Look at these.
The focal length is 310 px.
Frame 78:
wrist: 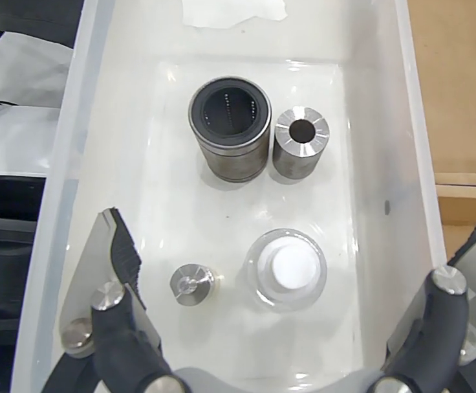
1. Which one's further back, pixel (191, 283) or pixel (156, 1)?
pixel (156, 1)
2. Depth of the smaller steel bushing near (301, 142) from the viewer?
0.219 m
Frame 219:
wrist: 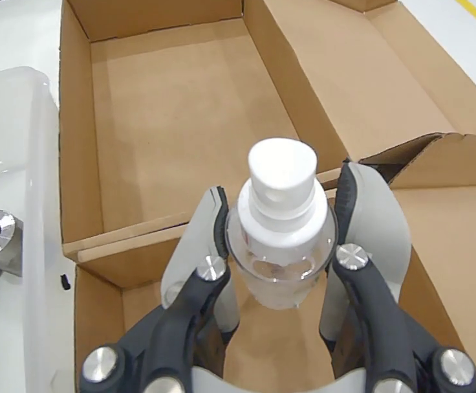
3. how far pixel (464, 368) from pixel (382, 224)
0.047 m
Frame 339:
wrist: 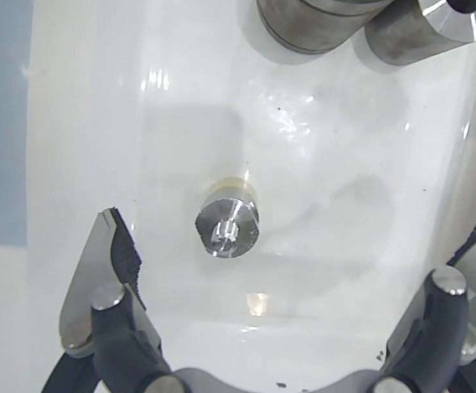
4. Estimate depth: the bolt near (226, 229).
0.116 m
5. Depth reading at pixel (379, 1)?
0.082 m
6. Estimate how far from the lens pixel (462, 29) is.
0.096 m
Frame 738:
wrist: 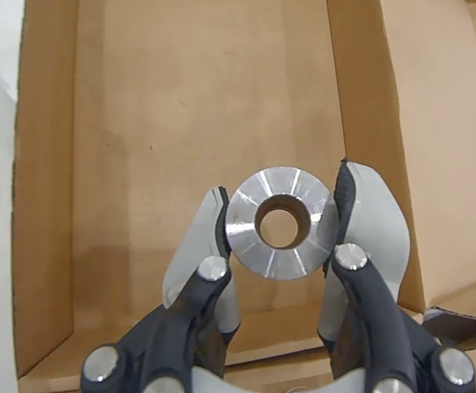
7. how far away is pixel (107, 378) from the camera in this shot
0.073 m
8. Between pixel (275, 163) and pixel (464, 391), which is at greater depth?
pixel (275, 163)
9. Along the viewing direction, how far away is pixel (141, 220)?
0.225 m
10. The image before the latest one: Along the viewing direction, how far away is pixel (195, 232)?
0.174 m
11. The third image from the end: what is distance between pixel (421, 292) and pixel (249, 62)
0.322 m
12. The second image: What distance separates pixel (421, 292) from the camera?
0.193 m
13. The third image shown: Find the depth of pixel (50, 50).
0.153 m
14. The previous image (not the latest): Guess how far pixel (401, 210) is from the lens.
0.165 m
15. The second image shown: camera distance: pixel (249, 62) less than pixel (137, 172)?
no
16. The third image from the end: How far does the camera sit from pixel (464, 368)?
0.062 m
